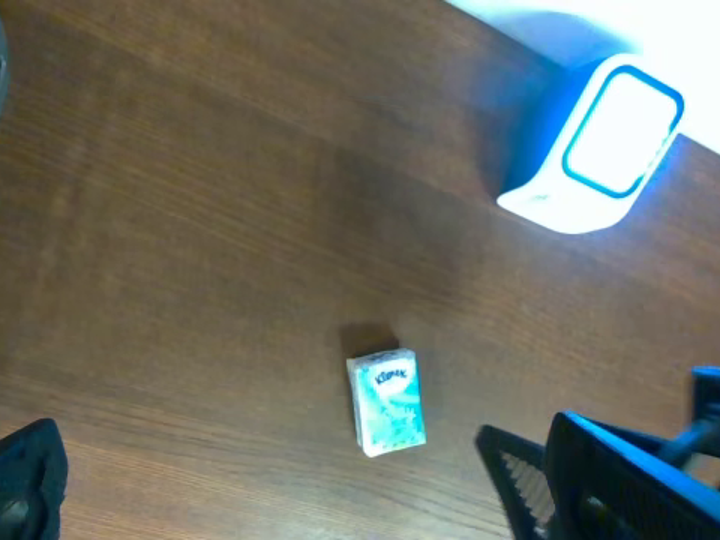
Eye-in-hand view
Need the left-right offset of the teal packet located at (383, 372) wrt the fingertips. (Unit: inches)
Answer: 2.3 in to the right
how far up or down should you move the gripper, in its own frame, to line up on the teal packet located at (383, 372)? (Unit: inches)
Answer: 6.5 in down
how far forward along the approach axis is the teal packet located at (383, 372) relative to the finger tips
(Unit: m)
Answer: approximately 0.236 m
